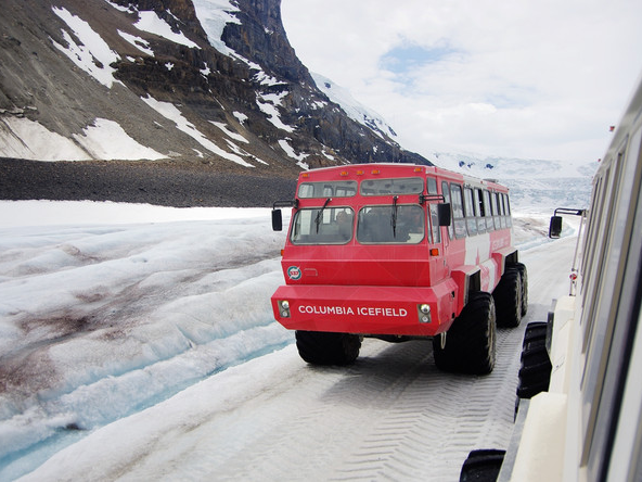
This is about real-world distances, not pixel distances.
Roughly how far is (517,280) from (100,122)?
47.8 m

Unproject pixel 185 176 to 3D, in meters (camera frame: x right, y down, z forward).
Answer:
(-9.51, -4.54, 35.77)

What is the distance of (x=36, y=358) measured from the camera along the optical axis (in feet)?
19.9

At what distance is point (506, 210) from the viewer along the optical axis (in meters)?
11.3

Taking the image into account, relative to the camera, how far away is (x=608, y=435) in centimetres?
127

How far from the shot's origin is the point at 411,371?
6583 millimetres

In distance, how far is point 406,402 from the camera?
5568mm

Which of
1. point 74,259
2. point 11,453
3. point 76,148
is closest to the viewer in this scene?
point 11,453

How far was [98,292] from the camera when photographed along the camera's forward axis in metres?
9.04

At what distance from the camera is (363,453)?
4.45 metres

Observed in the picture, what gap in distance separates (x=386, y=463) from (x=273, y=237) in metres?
11.9

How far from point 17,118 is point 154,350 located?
41.7 metres

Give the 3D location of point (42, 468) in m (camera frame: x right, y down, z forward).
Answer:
(-2.36, 1.93, 4.27)

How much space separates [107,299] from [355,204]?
511 centimetres

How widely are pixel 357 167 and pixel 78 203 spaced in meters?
18.9

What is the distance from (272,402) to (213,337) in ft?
8.45

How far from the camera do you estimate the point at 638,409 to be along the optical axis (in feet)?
3.49

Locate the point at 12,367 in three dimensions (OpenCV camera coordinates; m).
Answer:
(-3.59, 1.47, 5.86)

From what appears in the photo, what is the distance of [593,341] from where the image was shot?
1974 mm

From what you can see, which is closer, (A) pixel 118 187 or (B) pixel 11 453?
(B) pixel 11 453

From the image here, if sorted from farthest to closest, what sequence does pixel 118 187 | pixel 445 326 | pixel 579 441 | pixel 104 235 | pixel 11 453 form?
1. pixel 118 187
2. pixel 104 235
3. pixel 445 326
4. pixel 11 453
5. pixel 579 441

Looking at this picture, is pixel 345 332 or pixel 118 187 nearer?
pixel 345 332

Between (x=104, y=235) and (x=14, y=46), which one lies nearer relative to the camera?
(x=104, y=235)
